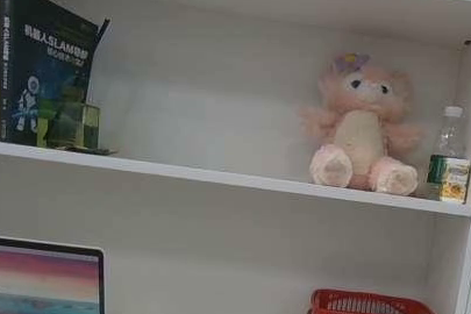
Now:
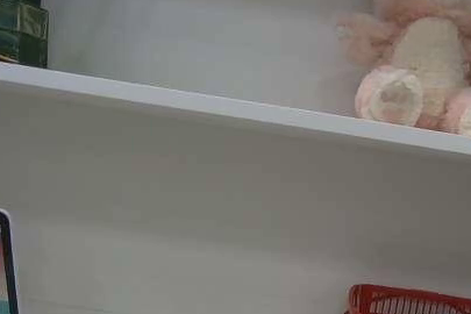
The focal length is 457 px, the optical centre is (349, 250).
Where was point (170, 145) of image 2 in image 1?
[180, 193]
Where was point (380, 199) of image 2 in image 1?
[333, 228]
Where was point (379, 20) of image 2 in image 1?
[325, 110]
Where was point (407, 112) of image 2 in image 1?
[342, 177]
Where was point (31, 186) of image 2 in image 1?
[76, 224]
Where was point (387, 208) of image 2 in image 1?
[338, 234]
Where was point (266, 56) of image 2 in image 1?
[249, 129]
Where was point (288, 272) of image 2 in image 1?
[268, 282]
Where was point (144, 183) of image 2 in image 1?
[161, 220]
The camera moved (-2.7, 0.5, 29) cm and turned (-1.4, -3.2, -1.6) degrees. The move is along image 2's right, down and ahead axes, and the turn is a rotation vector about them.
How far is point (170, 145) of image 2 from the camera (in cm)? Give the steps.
Same point in image 1: (180, 193)
Lens distortion: small
Corrected for the turn = (180, 193) rotated by (1.4, 3.2, 1.6) degrees = (210, 179)
Disparity in x = 210 - 170 = 40 px
Pixels from centre = 210 - 349 = -139 px
Depth = (focal length * move right - pixels from centre * move ahead) / disparity = (457 * (-2.7) - (-139) * 29) / 40 = (-1233.9 - (-4031)) / 40 = 2797.1 / 40 = 69.9 cm
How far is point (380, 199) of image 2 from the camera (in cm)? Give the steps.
Same point in image 1: (333, 228)
Lens distortion: small
Corrected for the turn = (333, 228) rotated by (1.4, 3.2, 1.6) degrees = (359, 217)
Disparity in x = 359 - 380 = -21 px
Pixels from centre = 359 - 349 = 10 px
Depth = (focal length * move right - pixels from centre * move ahead) / disparity = (457 * (-2.7) - 10 * 29) / (-21) = (-1233.9 - 290) / (-21) = -1523.9 / (-21) = 72.6 cm
